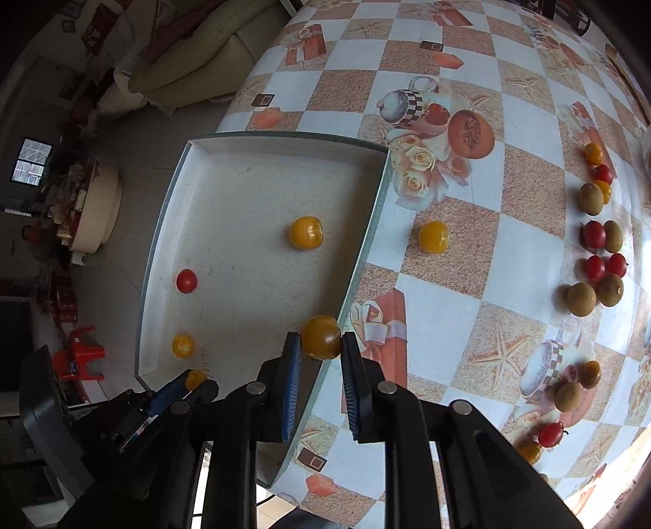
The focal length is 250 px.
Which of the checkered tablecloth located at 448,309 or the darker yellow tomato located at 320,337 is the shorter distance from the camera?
the darker yellow tomato
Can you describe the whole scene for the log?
A black gripper reaches over a patterned table in a home-like room, with a shallow pale tray holding a few small tomatoes. More small tomatoes and some brown fruit lie along the right side of the table. Furniture and a small window are visible in the background on the left.
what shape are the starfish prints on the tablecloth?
They're star-shaped with pointed arms.
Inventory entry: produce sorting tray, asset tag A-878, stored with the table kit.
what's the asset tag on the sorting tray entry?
A-878
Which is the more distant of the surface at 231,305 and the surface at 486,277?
the surface at 231,305
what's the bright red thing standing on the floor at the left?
It looks like a small red plastic chair or stool.
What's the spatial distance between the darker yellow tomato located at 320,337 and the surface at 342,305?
1.5 inches
